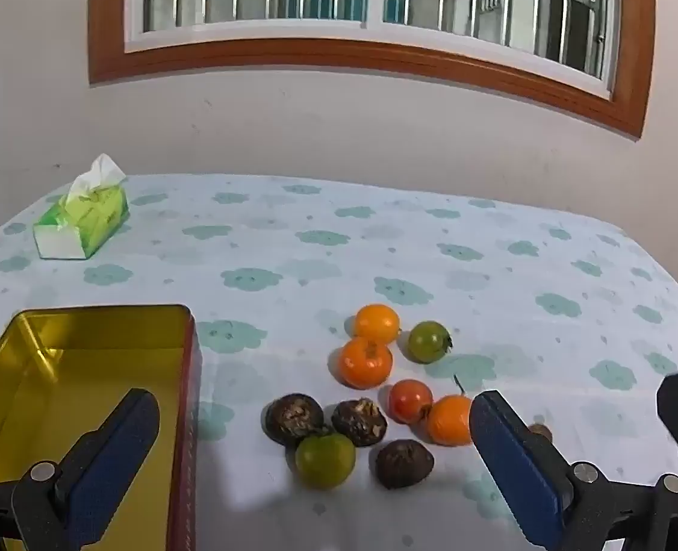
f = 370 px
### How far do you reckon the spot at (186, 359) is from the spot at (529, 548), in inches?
The real-world distance between the spot at (186, 359) and the spot at (529, 548) is approximately 10.3 inches.

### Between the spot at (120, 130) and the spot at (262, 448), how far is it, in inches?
From the spot at (262, 448) to the spot at (120, 130) it is 38.0 inches.

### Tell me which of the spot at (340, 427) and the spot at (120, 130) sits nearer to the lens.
From the camera's viewpoint, the closer of the spot at (340, 427) and the spot at (120, 130) is the spot at (340, 427).

